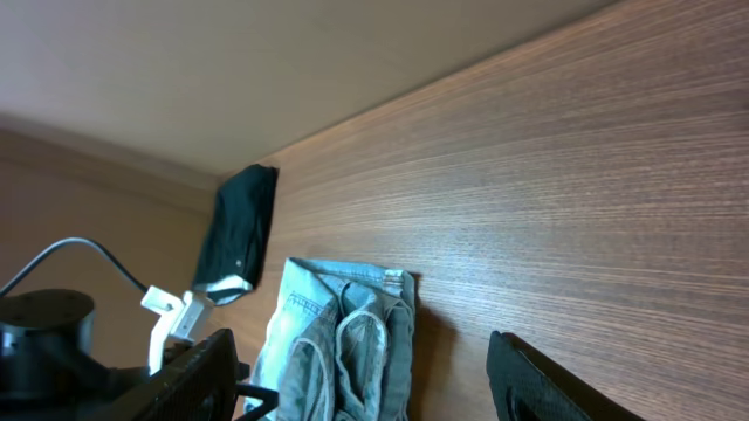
Tell me the sideways offset of the denim at (336, 352) relative to the end effector. Estimate: 35 mm to the left.
Along the line the hand is pointing, how far ahead of the fingertips does the denim at (336, 352) lie? Still 204 mm.
